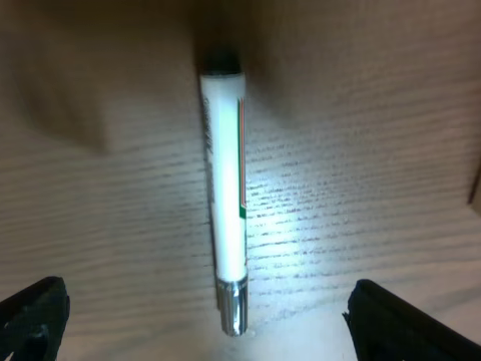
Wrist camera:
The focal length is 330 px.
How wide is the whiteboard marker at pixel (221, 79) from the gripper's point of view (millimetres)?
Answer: 15 millimetres
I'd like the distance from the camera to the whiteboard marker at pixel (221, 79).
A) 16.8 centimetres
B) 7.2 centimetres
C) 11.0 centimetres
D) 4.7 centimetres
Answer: C) 11.0 centimetres
